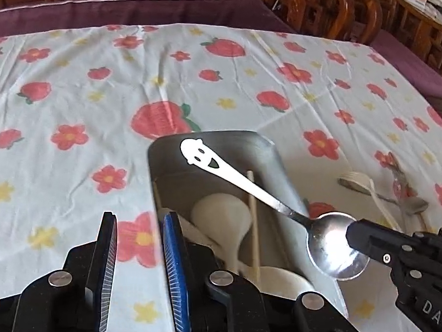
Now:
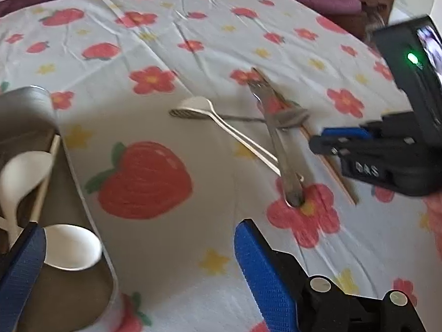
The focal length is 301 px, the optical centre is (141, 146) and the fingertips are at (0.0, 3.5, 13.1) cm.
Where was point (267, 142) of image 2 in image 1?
[399, 223]
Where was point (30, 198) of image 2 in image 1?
[247, 239]
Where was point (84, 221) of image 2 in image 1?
[295, 269]
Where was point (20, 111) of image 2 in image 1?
[234, 150]
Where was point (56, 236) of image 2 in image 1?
[276, 277]
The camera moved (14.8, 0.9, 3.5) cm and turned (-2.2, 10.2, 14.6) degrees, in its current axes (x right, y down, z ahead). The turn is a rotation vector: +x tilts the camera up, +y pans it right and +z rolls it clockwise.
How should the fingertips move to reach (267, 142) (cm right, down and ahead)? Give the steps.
In image 1: (399, 223)
Lens distortion: too large to triangulate
Depth by eye ≈ 26.7 cm
Right of the camera ≈ 12.0 cm
Down from the camera ≈ -0.4 cm
From the fingertips = (right, down, depth) - fingertips = (12.0, -0.4, 26.7) - (0.0, 3.5, 13.1) = (12.0, -3.9, 13.6) cm
Between the fingers? no
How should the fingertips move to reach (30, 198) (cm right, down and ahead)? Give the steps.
In image 1: (247, 239)
Lens distortion: too large to triangulate
Depth by eye ≈ 22.0 cm
Right of the camera ≈ -8.6 cm
Down from the camera ≈ 4.0 cm
From the fingertips = (right, down, depth) - fingertips = (-8.6, 4.0, 22.0) - (0.0, 3.5, 13.1) = (-8.6, 0.5, 8.9) cm
Between the fingers? no
